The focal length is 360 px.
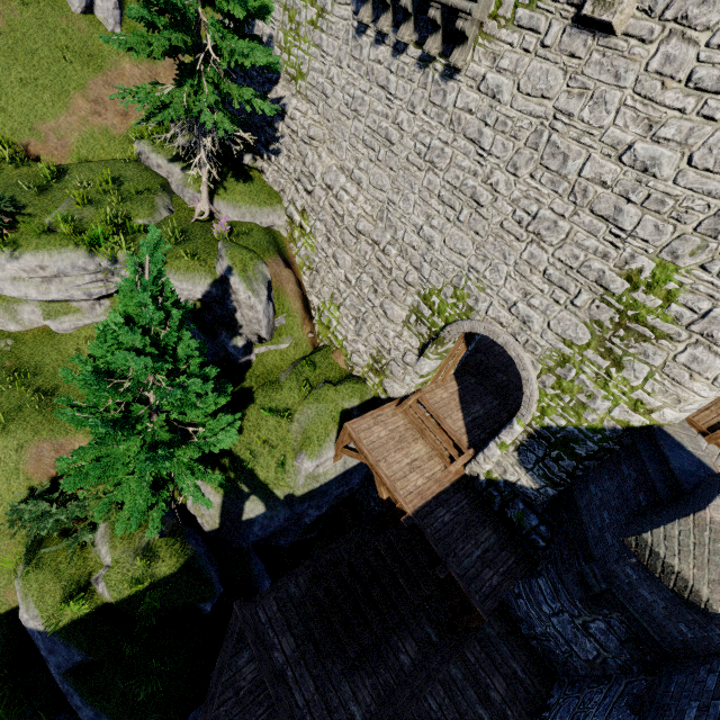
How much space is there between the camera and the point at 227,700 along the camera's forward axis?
26.2ft

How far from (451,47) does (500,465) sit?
34.7ft

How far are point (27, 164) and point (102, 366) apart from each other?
11019mm

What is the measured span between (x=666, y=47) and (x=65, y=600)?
1637 centimetres

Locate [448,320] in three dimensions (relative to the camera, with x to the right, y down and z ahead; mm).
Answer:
(2560, -1158, 10438)

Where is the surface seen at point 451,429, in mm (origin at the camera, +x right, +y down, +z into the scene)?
(2937, 2216, 11531)

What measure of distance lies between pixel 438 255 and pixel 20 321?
13209 mm

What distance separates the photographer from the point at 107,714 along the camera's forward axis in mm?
8203

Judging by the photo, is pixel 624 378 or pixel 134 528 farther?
pixel 134 528

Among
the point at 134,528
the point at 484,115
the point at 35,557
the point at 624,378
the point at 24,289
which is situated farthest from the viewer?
the point at 24,289

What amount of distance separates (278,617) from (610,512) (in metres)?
8.26

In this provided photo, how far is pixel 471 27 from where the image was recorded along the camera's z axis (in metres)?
7.47

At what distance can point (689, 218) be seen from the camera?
5926 mm

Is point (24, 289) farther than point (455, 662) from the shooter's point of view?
Yes

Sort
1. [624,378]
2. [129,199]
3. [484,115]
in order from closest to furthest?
[624,378] → [484,115] → [129,199]

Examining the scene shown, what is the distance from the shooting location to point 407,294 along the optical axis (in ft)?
36.9

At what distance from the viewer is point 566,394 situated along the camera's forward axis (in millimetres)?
8328

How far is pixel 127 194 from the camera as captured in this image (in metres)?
12.8

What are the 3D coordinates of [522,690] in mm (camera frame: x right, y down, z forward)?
(4304, 8742, 9531)

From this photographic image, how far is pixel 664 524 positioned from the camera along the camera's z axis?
585cm

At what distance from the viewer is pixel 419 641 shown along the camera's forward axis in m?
9.64

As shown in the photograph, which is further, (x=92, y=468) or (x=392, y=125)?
(x=392, y=125)

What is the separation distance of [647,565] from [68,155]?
2154 cm
